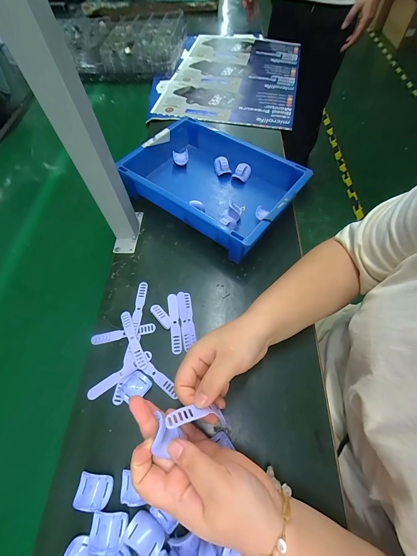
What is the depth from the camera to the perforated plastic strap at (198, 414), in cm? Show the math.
Edge pixels: (164, 417), (223, 415)
Actual span across the line of sight ~ 5.5 cm
Apparent span = sqrt((223 - 164)**2 + (417 - 415)**2) = 59 px
Focal length ~ 240 px
Depth = focal length * actual span / apparent span = 240 * 5.5 / 59 = 22.4 cm
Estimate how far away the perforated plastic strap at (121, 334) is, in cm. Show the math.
Edge pixels: (90, 342), (155, 328)
Actual span across the line of sight ~ 9.9 cm
Apparent span = sqrt((155 - 90)**2 + (342 - 328)**2) = 66 px
Depth = focal length * actual span / apparent span = 240 * 9.9 / 66 = 36.0 cm
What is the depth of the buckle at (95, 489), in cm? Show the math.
Edge pixels: (100, 474), (88, 512)
Actual span across the line of sight ~ 4.5 cm
Apparent span = sqrt((100 - 88)**2 + (512 - 474)**2) = 40 px
Depth = focal length * actual span / apparent span = 240 * 4.5 / 40 = 27.0 cm
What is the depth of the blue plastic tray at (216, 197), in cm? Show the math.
Edge pixels: (136, 148), (266, 231)
Actual span across the line of sight ~ 29.1 cm
Apparent span = sqrt((266 - 136)**2 + (231 - 148)**2) = 154 px
Depth = focal length * actual span / apparent span = 240 * 29.1 / 154 = 45.4 cm
